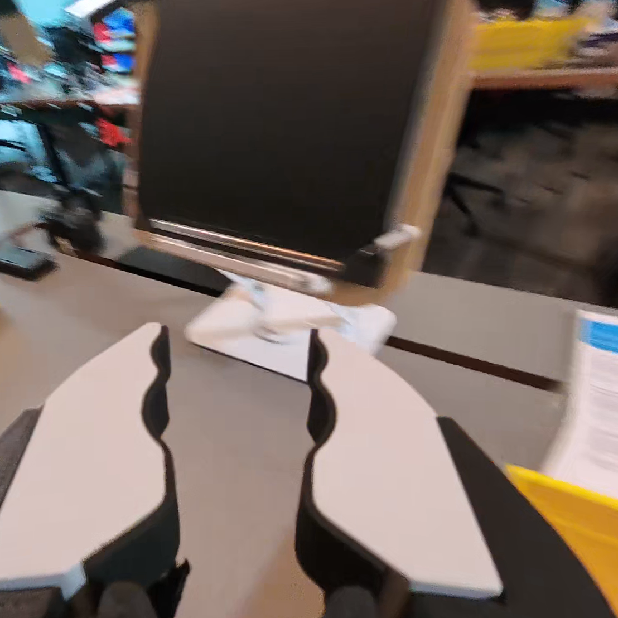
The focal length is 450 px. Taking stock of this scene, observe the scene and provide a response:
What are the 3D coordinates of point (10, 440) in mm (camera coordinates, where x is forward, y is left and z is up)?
(75, 57, -25)

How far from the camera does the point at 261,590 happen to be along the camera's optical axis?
11.94 inches

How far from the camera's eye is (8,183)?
3.398m

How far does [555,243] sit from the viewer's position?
2.293m

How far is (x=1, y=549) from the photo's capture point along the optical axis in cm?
5.6

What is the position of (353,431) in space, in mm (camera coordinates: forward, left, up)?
(90, -8, -25)

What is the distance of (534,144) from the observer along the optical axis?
11.389ft

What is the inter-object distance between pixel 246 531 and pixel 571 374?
1.179 feet

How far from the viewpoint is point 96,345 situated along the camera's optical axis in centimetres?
55.0

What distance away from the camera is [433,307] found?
601 mm

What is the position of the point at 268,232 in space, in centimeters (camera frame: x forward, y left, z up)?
(40.7, 4.1, 6.5)

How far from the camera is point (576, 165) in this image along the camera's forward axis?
3.125 metres

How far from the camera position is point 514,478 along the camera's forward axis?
0.272 meters
